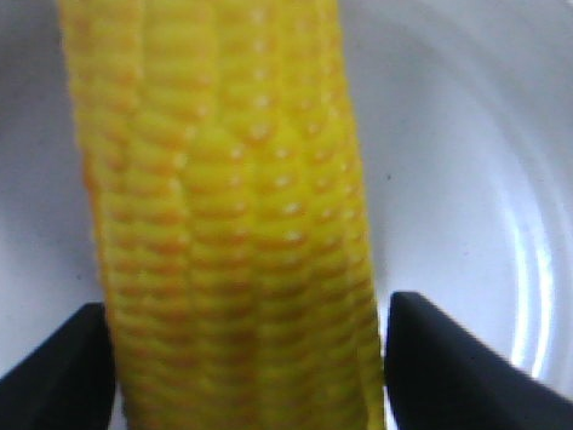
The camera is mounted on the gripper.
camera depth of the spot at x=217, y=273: 88 mm
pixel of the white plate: x=505, y=164
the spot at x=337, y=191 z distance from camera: 89 mm
